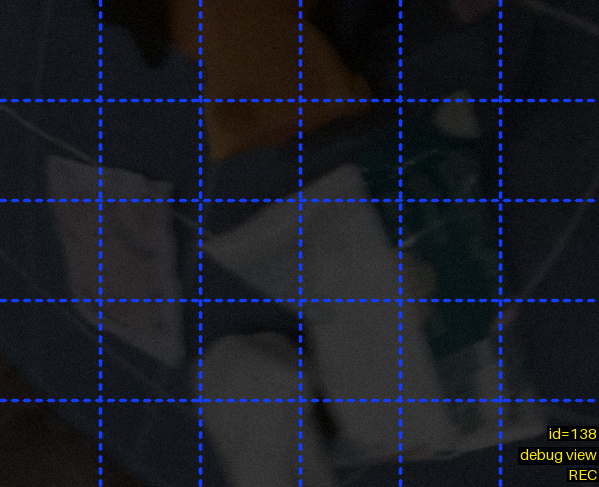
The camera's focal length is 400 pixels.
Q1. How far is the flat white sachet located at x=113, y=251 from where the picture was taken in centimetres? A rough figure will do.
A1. 22 centimetres

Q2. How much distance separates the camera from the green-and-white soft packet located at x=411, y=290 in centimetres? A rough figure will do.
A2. 12 centimetres

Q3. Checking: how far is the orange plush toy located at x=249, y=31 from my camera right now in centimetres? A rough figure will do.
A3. 9 centimetres

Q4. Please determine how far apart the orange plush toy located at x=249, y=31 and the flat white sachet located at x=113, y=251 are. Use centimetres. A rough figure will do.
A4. 17 centimetres

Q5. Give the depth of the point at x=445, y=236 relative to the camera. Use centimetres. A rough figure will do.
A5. 12 centimetres

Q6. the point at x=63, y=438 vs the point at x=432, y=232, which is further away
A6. the point at x=63, y=438

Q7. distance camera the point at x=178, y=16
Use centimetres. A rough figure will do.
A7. 9 centimetres

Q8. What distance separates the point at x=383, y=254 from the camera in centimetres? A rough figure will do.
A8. 12 centimetres

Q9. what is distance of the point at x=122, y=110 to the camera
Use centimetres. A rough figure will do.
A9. 19 centimetres

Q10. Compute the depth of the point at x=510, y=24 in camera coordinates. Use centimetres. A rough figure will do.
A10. 11 centimetres

